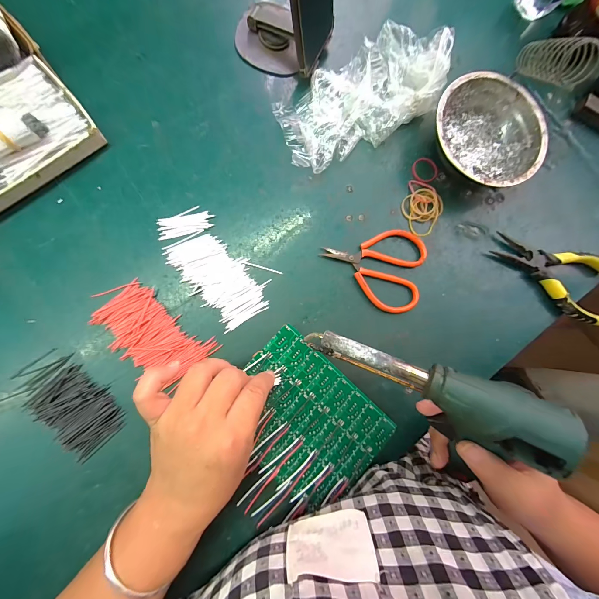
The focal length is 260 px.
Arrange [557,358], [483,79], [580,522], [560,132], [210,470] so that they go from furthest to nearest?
[557,358] → [560,132] → [483,79] → [580,522] → [210,470]

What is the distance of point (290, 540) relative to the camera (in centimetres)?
18.6

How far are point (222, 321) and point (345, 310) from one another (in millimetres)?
130

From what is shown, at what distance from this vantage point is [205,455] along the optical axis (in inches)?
6.90

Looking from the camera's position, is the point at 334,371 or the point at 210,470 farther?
the point at 334,371

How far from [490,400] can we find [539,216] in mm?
283

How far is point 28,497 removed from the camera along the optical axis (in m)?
0.233

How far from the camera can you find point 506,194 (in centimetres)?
31.8

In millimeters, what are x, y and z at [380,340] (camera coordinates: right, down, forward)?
(87, 44, 285)

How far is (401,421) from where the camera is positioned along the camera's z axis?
0.927ft

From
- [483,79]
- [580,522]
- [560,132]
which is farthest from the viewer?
[560,132]

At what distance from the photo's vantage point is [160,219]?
266mm

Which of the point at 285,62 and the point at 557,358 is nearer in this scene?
the point at 285,62

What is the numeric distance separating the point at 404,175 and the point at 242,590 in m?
0.392

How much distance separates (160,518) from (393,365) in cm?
19.5

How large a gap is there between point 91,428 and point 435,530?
0.291m

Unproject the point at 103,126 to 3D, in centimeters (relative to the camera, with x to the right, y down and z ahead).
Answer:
(-19.6, -17.3, 26.5)

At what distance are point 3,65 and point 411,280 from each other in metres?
0.439

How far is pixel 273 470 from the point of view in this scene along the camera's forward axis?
0.247m

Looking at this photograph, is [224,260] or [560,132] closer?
[224,260]

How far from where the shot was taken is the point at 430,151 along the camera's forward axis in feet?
1.035

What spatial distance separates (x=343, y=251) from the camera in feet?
0.943

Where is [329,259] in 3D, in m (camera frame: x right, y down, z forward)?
(0.032, -0.043, 0.286)
